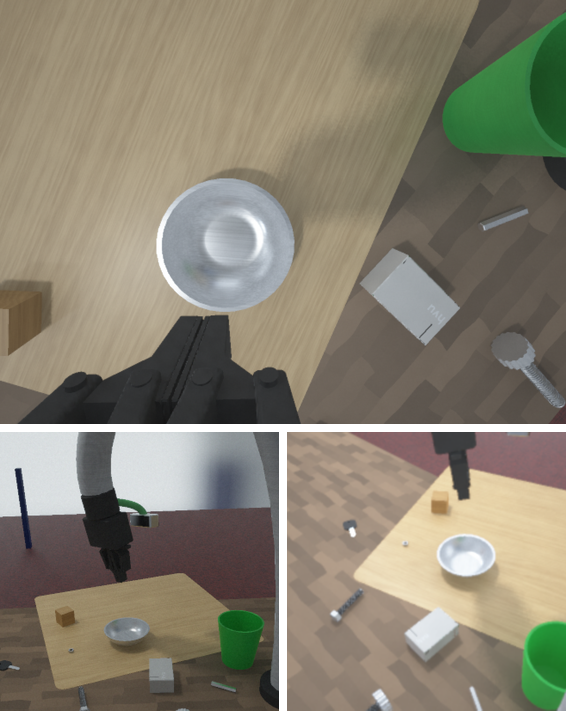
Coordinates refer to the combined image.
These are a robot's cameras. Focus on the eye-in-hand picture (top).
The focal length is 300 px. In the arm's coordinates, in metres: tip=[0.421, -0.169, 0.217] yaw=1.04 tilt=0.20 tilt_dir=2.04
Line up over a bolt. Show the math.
Bolt: pixel (522, 357)
Spot straight below the gripper: (230, 250)
Error right in the picture ≈ 0.230 m
Error up in the picture ≈ -0.093 m
Picture right, in the arm's axes = (cos(yaw), sin(yaw)) = (cos(1.04), sin(1.04)) = (0.506, 0.862)
Picture up, in the arm's axes = (-sin(yaw), cos(yaw)) = (-0.862, 0.506)
Move = error right × picture right + error up × picture up = 0.230 × (0.506, 0.862) + (-0.093) × (-0.862, 0.506) = (0.197, 0.151) m
Goal = tip + move = (0.421, -0.169) + (0.197, 0.151) = (0.618, -0.018) m
Distance to move = √(0.197² + 0.151²) = 0.248 m
Lined up before moving (within 0.02 m)? 0.248 ≥ 0.02, so no
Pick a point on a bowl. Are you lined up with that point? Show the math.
Bowl: pixel (226, 245)
Spot straight below the gripper: (230, 250)
Error right in the picture ≈ -0.003 m
Error up in the picture ≈ 0.004 m
Picture right, in the arm's axes = (cos(yaw), sin(yaw)) = (cos(1.04), sin(1.04)) = (0.506, 0.862)
Picture up, in the arm's axes = (-sin(yaw), cos(yaw)) = (-0.862, 0.506)
Move = error right × picture right + error up × picture up = -0.003 × (0.506, 0.862) + 0.004 × (-0.862, 0.506) = (-0.005, -0.001) m
Goal = tip + move = (0.421, -0.169) + (-0.005, -0.001) = (0.416, -0.170) m
Distance to move = √((-0.005)² + (-0.001)²) = 0.005 m
Lined up (within 0.02 m)? 0.005 < 0.02, so yes
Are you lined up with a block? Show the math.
Block: pixel (19, 318)
Spot straight below the gripper: (230, 250)
Error right in the picture ≈ -0.138 m
Error up in the picture ≈ -0.037 m
Picture right, in the arm's axes = (cos(yaw), sin(yaw)) = (cos(1.04), sin(1.04)) = (0.506, 0.862)
Picture up, in the arm's axes = (-sin(yaw), cos(yaw)) = (-0.862, 0.506)
Move = error right × picture right + error up × picture up = -0.138 × (0.506, 0.862) + (-0.037) × (-0.862, 0.506) = (-0.038, -0.138) m
Goal = tip + move = (0.421, -0.169) + (-0.038, -0.138) = (0.383, -0.307) m
Distance to move = √((-0.038)² + (-0.138)²) = 0.143 m
Lined up (within 0.02 m)? 0.143 ≥ 0.02, so no
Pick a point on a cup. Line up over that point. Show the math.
Cup: pixel (506, 102)
Spot straight below the gripper: (230, 250)
Error right in the picture ≈ 0.165 m
Error up in the picture ≈ 0.094 m
Picture right, in the arm's axes = (cos(yaw), sin(yaw)) = (cos(1.04), sin(1.04)) = (0.506, 0.862)
Picture up, in the arm's axes = (-sin(yaw), cos(yaw)) = (-0.862, 0.506)
Move = error right × picture right + error up × picture up = 0.165 × (0.506, 0.862) + 0.094 × (-0.862, 0.506) = (0.002, 0.190) m
Goal = tip + move = (0.421, -0.169) + (0.002, 0.190) = (0.423, 0.021) m
Distance to move = √(0.002² + 0.190²) = 0.190 m
Lined up before moving (within 0.02 m)? 0.190 ≥ 0.02, so no
